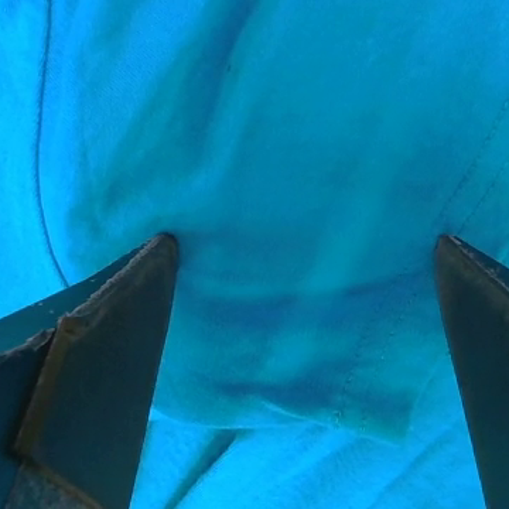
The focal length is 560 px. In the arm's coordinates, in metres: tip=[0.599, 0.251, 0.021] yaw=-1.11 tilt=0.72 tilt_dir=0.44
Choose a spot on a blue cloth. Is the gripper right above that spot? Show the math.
Blue cloth: pixel (311, 53)
Going straight down, the gripper lands at: (303, 247)
Error right in the picture ~ 0.003 m
Error up in the picture ~ 0.051 m
Picture right, in the arm's axes = (cos(yaw), sin(yaw)) = (cos(-1.11), sin(-1.11)) = (0.445, -0.896)
Picture up, in the arm's axes = (-sin(yaw), cos(yaw)) = (0.896, 0.445)
Move = error right * picture right + error up * picture up = 0.003 * (0.445, -0.896) + 0.051 * (0.896, 0.445) = (0.047, 0.020) m
Target = tip + move = (0.599, 0.251) + (0.047, 0.020) = (0.646, 0.271) m
Distance to move = sqrt(0.047**2 + 0.020**2) = 0.051 m
Lined up (within 0.02 m)? 0.051 >= 0.02, so no
